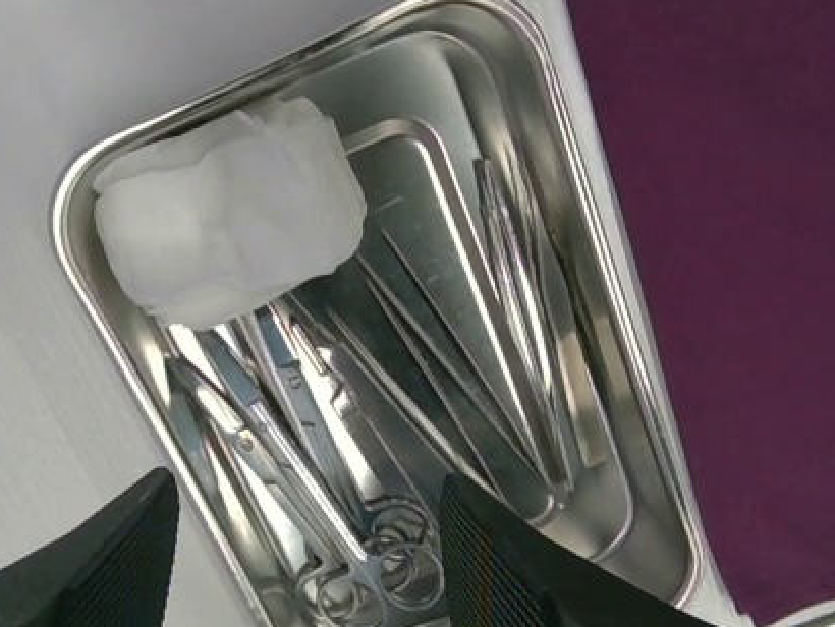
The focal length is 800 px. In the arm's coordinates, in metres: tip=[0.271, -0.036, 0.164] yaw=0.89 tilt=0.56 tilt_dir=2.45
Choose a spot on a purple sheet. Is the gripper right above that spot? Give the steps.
Purple sheet: pixel (762, 25)
Spot straight below the gripper: (307, 313)
Gap right in the picture ≈ 0.154 m
Gap up in the picture ≈ 0.101 m
Picture right, in the arm's axes = (cos(yaw), sin(yaw)) = (cos(0.89), sin(0.89)) = (0.629, 0.777)
Picture up, in the arm's axes = (-sin(yaw), cos(yaw)) = (-0.777, 0.629)
Move = gap right × picture right + gap up × picture up = 0.154 × (0.629, 0.777) + 0.101 × (-0.777, 0.629) = (0.018, 0.183) m
Goal = tip + move = (0.271, -0.036) + (0.018, 0.183) = (0.289, 0.147) m
Length of the move = √(0.018² + 0.183²) = 0.184 m
Lined up (within 0.02 m)? 0.184 ≥ 0.02, so no
